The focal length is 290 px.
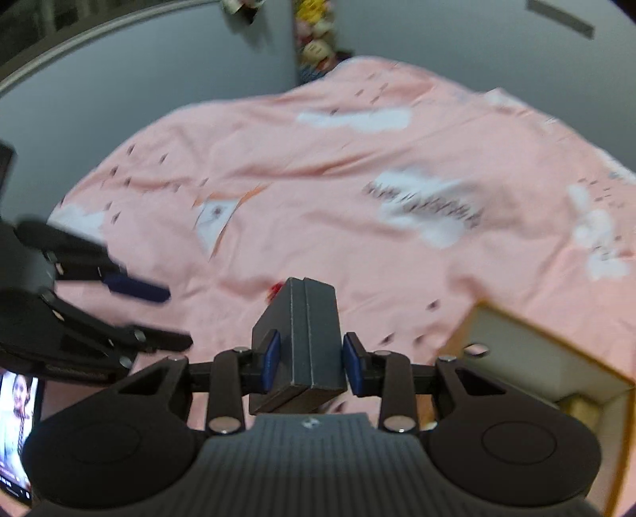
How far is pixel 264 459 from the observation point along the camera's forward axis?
0.05 metres

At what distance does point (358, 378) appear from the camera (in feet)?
0.32

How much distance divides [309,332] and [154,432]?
88mm

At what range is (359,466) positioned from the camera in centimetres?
4.4

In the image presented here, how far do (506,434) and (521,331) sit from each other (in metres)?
0.18

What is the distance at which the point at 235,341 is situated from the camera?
11.22 inches

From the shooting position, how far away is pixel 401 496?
36 millimetres

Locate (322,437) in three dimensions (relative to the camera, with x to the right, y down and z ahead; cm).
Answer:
(0.2, 3.4, 5.3)

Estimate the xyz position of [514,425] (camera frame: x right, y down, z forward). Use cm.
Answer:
(4.5, 3.5, 4.9)

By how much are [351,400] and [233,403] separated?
0.17m

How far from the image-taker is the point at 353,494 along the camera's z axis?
3.8 centimetres

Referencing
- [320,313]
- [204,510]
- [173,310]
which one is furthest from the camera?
[173,310]

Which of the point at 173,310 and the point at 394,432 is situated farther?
the point at 173,310

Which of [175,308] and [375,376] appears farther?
[175,308]

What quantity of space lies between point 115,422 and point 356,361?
81 millimetres

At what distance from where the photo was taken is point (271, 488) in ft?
0.13

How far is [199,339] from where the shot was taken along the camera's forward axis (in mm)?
284

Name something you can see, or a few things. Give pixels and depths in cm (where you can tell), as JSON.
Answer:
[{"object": "dark grey box", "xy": [314, 318], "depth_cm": 13.6}, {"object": "lit screen", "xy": [16, 418]}, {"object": "orange carton", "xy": [549, 358]}]
